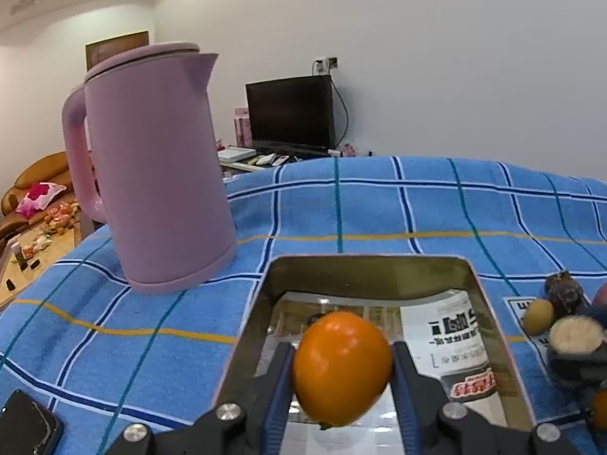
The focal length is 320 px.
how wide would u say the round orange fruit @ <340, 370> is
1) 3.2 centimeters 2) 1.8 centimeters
1
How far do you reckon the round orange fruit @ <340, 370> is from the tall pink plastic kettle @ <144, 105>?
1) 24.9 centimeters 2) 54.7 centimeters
1
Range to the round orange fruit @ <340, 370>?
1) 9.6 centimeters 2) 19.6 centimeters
1
